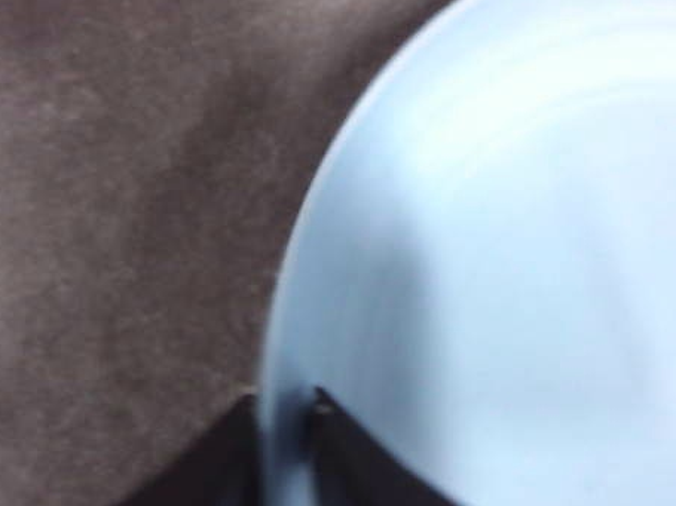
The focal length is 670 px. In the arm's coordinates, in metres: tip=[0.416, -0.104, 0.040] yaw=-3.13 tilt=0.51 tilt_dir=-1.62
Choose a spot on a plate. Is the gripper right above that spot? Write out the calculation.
Plate: at (514, 288)
Spot straight below the gripper: (290, 432)
Error right in the image ≈ 0.050 m
Error up in the image ≈ 0.030 m
Image right, in the arm's axes = (cos(yaw), sin(yaw)) = (cos(-3.13), sin(-3.13)) = (-1.000, -0.012)
Image up, in the arm's axes = (-sin(yaw), cos(yaw)) = (0.012, -1.000)
Move = error right × image right + error up × image up = 0.050 × (-1.000, -0.012) + 0.030 × (0.012, -1.000) = (-0.050, -0.031) m
New position = tip + move = (0.416, -0.104) + (-0.050, -0.031) = (0.366, -0.135) m
Length of the move = √((-0.050)² + (-0.031)²) = 0.059 m
Lined up (within 0.02 m)? 0.059 ≥ 0.02, so no
